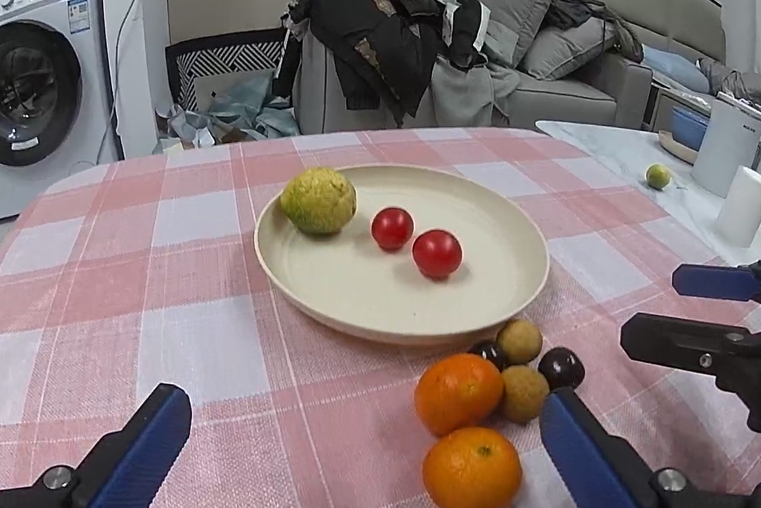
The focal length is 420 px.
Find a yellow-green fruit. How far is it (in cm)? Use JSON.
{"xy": [318, 200], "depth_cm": 33.6}
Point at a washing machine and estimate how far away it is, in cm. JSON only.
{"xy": [24, 91], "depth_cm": 120.2}
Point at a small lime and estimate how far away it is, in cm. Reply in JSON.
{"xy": [657, 174], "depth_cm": 76.0}
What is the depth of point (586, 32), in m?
1.551
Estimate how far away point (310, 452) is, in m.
0.213
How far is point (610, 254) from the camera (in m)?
0.378
